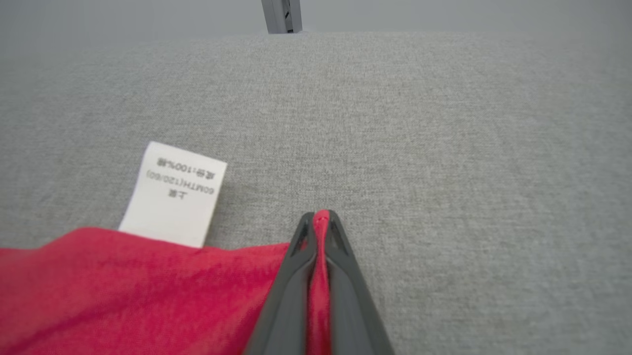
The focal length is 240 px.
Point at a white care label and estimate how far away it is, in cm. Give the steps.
Location: (180, 175)
Endpoints: (160, 239), (187, 151)
Size in the image = √((187 - 160)² + (239 - 151)²) = 92 px
Actual size ≈ 3.1 cm
Distance = focal length × actual size / size in the image = 240 × 3.1 / 92 = 8.1 cm
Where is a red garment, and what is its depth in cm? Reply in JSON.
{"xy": [110, 292], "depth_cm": 7.4}
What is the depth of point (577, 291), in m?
0.081
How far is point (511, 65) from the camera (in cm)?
16.4
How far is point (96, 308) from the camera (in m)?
0.072
